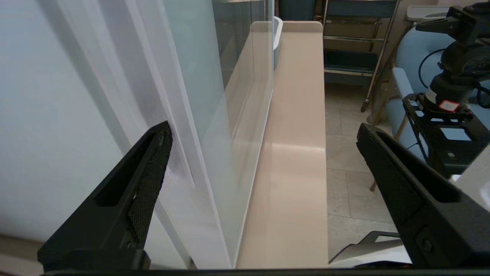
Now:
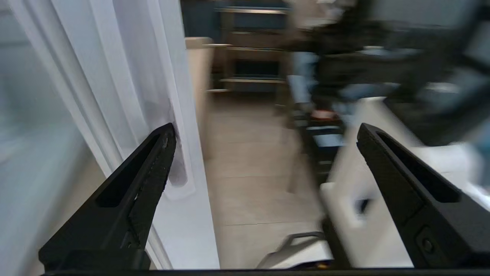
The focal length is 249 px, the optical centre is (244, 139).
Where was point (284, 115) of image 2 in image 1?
[369, 110]
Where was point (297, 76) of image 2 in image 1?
[402, 68]
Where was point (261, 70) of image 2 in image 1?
[351, 61]
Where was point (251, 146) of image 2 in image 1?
[333, 138]
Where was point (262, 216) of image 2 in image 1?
[339, 208]
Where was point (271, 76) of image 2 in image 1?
[361, 69]
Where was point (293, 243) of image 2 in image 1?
[378, 239]
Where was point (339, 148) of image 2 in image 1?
[466, 142]
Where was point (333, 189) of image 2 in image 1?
[467, 180]
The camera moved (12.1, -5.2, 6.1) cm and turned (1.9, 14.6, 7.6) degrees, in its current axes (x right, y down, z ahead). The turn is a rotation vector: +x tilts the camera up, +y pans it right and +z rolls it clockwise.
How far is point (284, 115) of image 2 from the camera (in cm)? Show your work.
In image 1: (369, 110)
Lens distortion: small
Corrected for the turn = (369, 110) rotated by (-1.9, -14.6, -7.6) degrees = (293, 110)
Parallax in x = 293 - 284 = 9 px, too small to triangulate
Depth ≈ 229.9 cm
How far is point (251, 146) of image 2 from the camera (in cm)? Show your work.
In image 1: (333, 138)
Lens distortion: small
Corrected for the turn = (333, 138) rotated by (-1.9, -14.6, -7.6) degrees = (266, 139)
Parallax in x = 266 - 251 = 15 px
Pixels from centre = 266 - 244 = 22 px
Depth = (focal length * move right - pixels from centre * move ahead) / parallax = (249 * 12.1 - 22 * 6.1) / 15 = (3012.9 - 134.2) / 15 = 2878.7 / 15 = 191.9 cm
